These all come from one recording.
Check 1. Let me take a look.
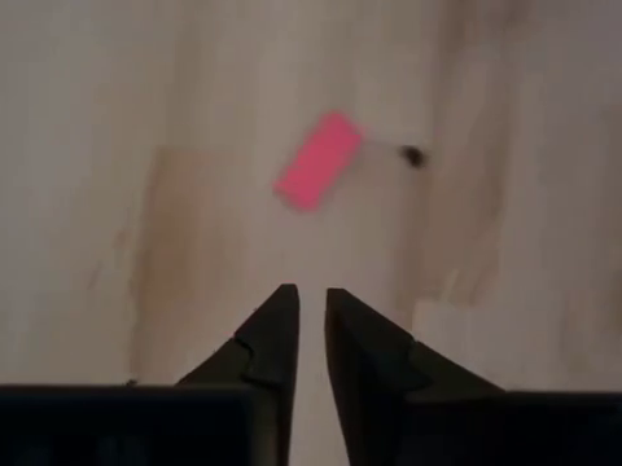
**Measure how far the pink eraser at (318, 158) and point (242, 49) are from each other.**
0.063 meters

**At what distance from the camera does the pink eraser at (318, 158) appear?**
0.211 meters

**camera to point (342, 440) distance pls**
0.217 meters

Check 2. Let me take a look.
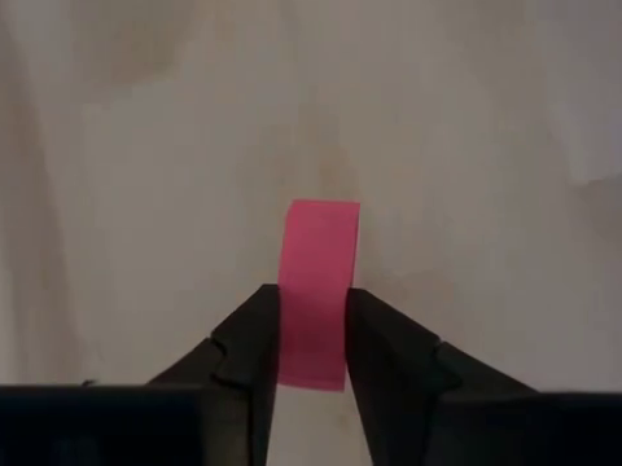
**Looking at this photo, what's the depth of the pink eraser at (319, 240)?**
0.111 meters

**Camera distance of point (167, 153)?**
0.173 meters

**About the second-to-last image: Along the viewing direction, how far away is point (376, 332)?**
0.079 meters

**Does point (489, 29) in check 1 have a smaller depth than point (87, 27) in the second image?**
no

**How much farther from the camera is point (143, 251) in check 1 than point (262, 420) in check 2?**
0.112 meters

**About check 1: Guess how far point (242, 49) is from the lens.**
0.199 meters

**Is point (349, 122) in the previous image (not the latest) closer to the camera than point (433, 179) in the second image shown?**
no

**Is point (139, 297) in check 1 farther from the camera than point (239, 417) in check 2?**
yes

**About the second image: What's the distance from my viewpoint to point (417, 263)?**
0.166 meters

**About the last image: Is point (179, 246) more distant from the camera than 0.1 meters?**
yes

